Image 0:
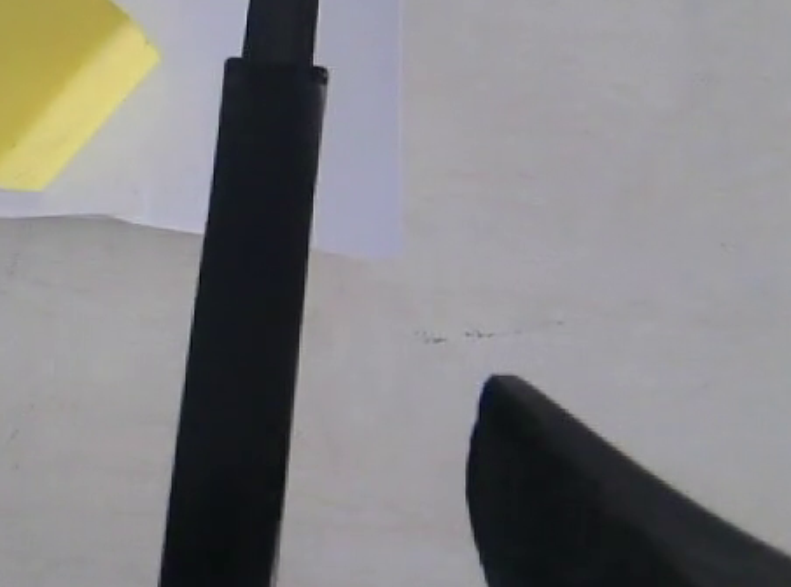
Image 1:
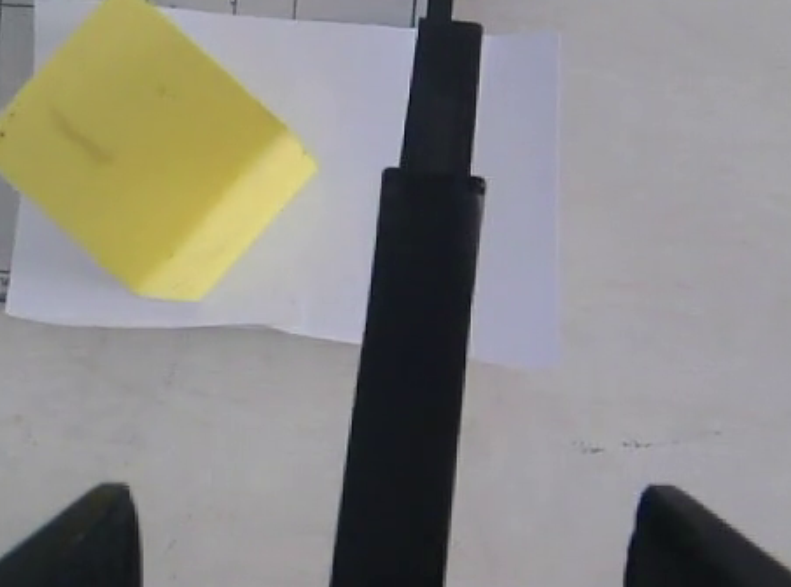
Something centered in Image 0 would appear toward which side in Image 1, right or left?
right
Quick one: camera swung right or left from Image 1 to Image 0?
right
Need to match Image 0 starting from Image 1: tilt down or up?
down
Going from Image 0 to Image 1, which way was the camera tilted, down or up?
up
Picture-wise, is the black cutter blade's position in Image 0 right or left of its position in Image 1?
left
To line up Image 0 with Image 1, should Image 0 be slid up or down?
down
